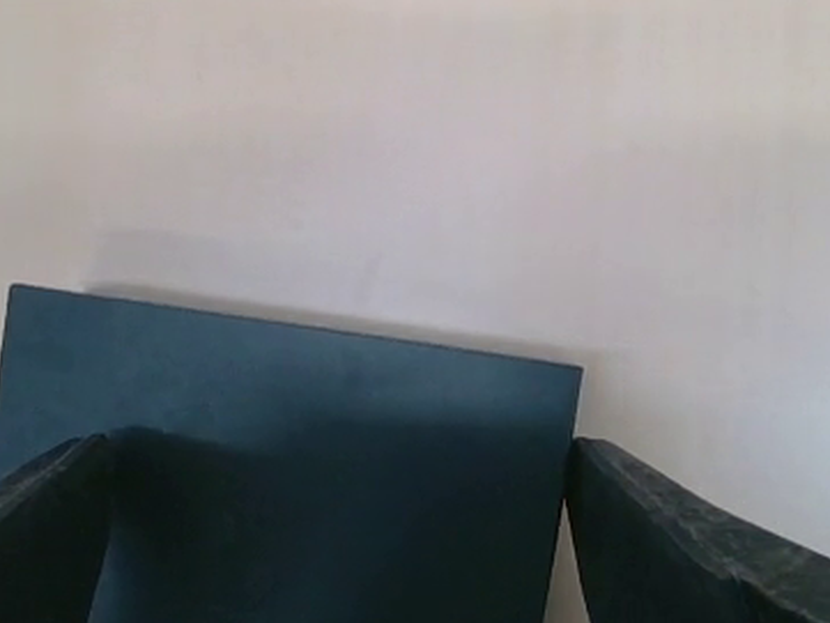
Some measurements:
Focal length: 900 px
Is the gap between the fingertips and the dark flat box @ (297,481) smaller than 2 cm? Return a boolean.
True

